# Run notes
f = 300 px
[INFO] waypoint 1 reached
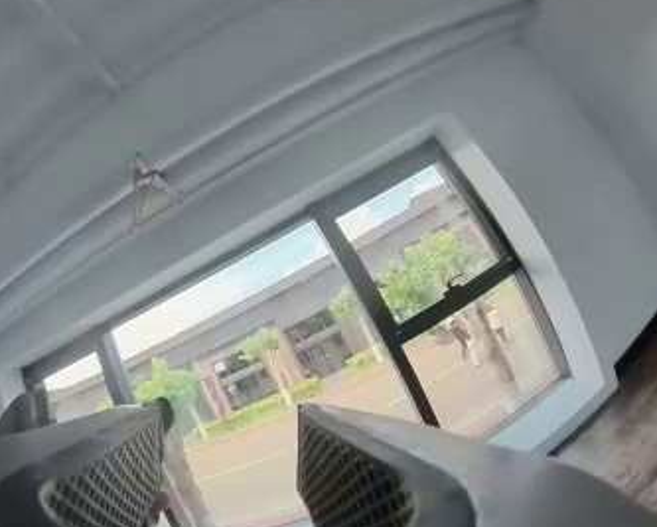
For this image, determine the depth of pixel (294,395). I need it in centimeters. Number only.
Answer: 155
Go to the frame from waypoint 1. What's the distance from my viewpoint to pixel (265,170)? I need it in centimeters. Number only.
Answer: 141
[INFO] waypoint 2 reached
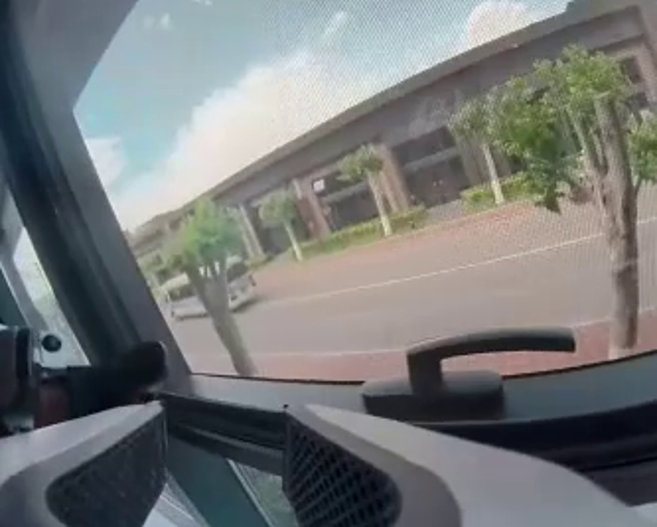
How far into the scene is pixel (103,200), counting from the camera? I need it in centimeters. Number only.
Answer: 32
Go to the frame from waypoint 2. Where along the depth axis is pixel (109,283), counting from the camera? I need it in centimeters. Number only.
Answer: 33
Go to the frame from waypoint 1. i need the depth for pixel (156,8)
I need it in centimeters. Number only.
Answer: 123
